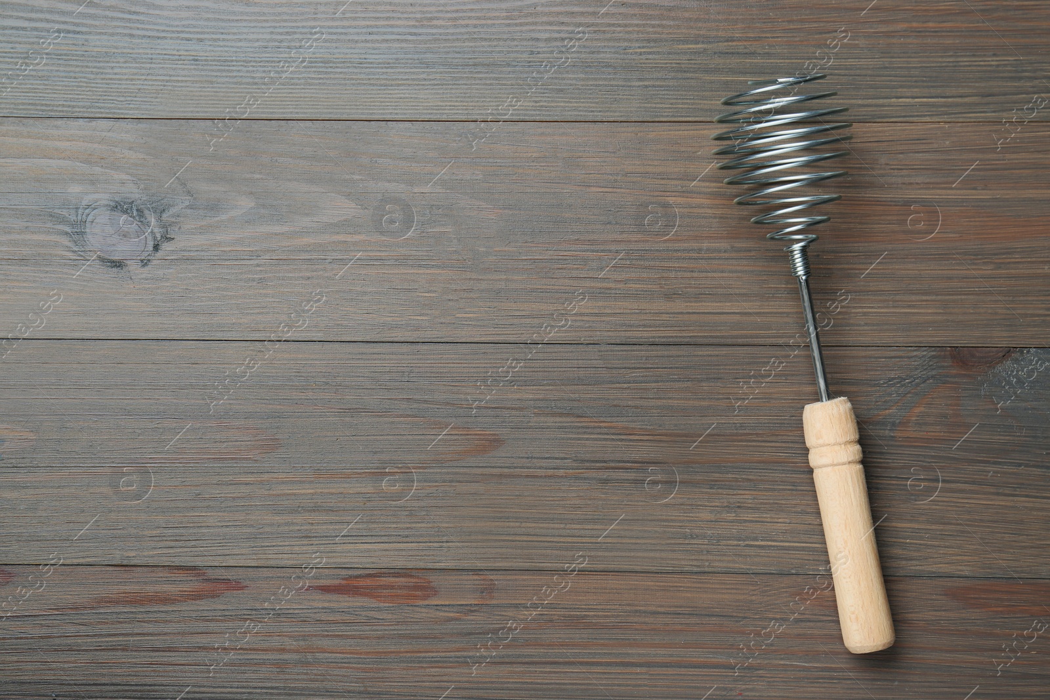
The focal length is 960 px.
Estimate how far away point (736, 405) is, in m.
0.462
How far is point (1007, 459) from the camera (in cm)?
45.8
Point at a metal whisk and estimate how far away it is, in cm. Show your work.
Location: (825, 422)
Endpoints: (771, 82), (871, 649)
Apparent size = √((871 − 771)² + (649 − 82)²) = 576 px
Real size ≈ 26.0 cm
Depth = focal length × real size / apparent size = 960 × 26.0 / 576 = 43.3 cm
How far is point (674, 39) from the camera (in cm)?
47.6
